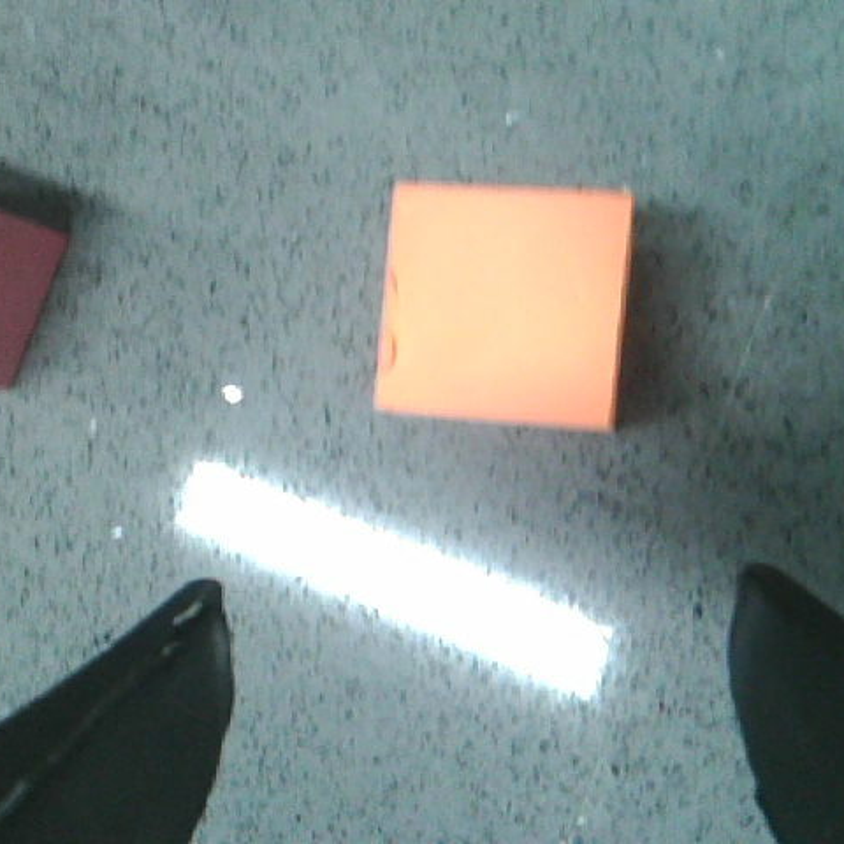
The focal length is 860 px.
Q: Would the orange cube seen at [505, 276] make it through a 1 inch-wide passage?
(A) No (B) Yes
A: A
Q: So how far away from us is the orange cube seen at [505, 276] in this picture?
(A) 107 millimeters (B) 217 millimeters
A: B
